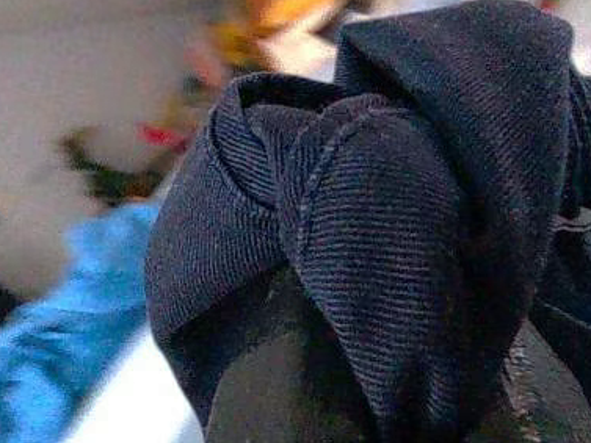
Query: So how far away from us is the ribbed navy cloth at column 428, row 226 in this picture?
A: 59 mm B: 88 mm C: 40 mm
Result: A
Query: Which sits in front relative to the camera, point column 464, row 288 or point column 207, row 194?
A: point column 207, row 194 B: point column 464, row 288
Result: B
Query: What's the depth to point column 489, row 393?
A: 31 mm B: 61 mm C: 118 mm
Result: B
Query: Estimate depth: point column 527, row 367.
A: 19 mm B: 35 mm C: 63 mm
Result: C
Query: If I'm looking through this camera, how far away is point column 464, row 113?
A: 68 mm B: 36 mm
Result: A
Query: So how far away from us is point column 276, row 442 in this picture?
A: 58 mm B: 110 mm
Result: A
Query: does the camera sit more than 90 mm from point column 519, row 144
A: Yes B: No
Result: B
